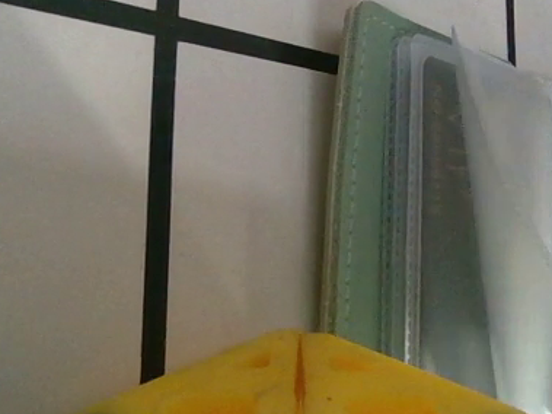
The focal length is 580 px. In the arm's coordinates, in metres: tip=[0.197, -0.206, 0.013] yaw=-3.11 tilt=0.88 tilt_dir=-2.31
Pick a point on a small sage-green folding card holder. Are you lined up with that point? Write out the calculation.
Small sage-green folding card holder: pixel (354, 219)
Spot straight below the gripper: (274, 353)
Offset right in the image ≈ 0.011 m
Offset up in the image ≈ 0.023 m
Image right, in the arm's axes = (cos(yaw), sin(yaw)) = (cos(-3.11), sin(-3.11)) = (-1.000, -0.032)
Image up, in the arm's axes = (-sin(yaw), cos(yaw)) = (0.032, -1.000)
Move = offset right × image right + offset up × image up = 0.011 × (-1.000, -0.032) + 0.023 × (0.032, -1.000) = (-0.010, -0.023) m
Goal = tip + move = (0.197, -0.206) + (-0.010, -0.023) = (0.187, -0.229) m
Distance to move = √((-0.010)² + (-0.023)²) = 0.025 m
Lined up (within 0.02 m)? 0.025 ≥ 0.02, so no
